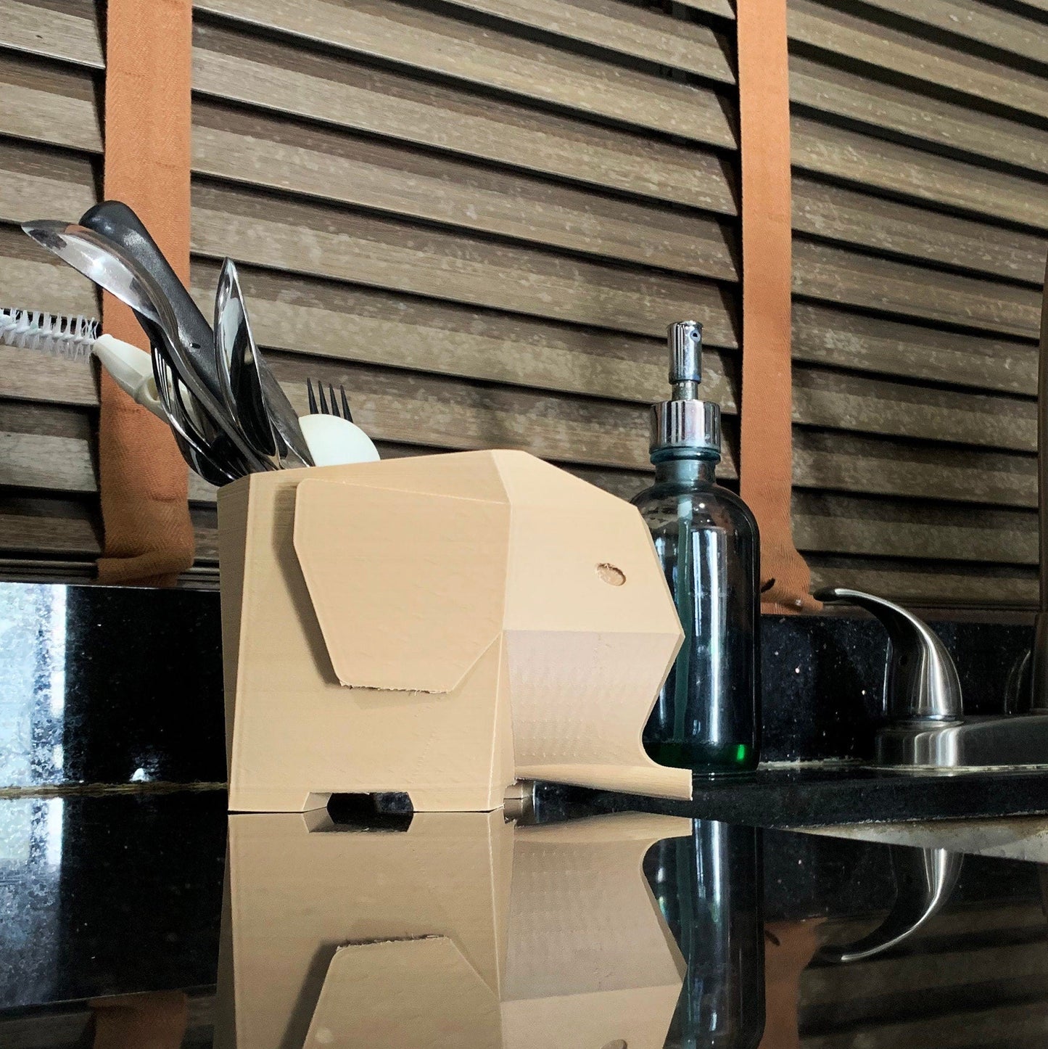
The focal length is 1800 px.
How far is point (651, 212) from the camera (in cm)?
101.7
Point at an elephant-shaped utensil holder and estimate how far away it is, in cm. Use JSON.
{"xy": [436, 632], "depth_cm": 61.3}
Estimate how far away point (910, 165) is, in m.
1.130
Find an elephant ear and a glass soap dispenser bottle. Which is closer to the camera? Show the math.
Elephant ear: at (402, 581), depth ≈ 61.2 cm
Glass soap dispenser bottle: at (702, 582), depth ≈ 78.8 cm
Comparison: 61.2 < 78.8
Closer: elephant ear
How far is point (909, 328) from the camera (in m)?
1.132
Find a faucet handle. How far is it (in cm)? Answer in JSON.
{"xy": [909, 661], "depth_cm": 88.8}
